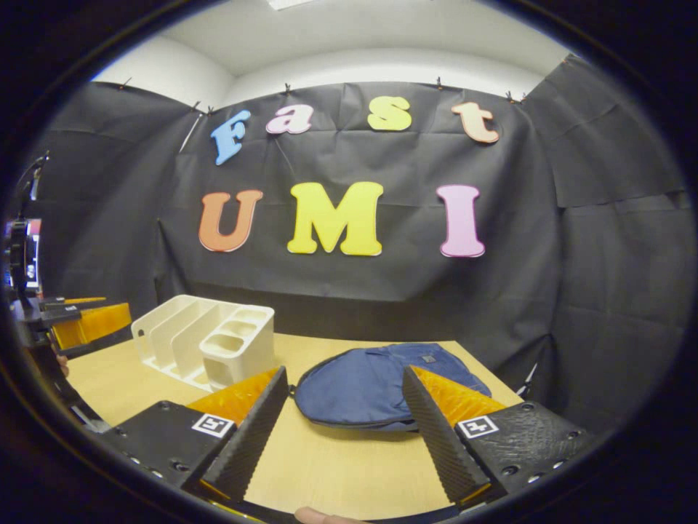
the depth at the point at (294, 129)? Reply in plain English. The camera is separated from the point at (294, 129) by 93.8 centimeters.
How far off is the point at (157, 288) from whoever took this picture? Reply in plain English. From the look of it, the point at (157, 288) is 97.4 centimeters from the camera.
Which one is farther, camera-wise: the point at (157, 300) or the point at (425, 329)? Reply in plain English. Between the point at (425, 329) and the point at (157, 300), the one that lies farther from the camera is the point at (157, 300).
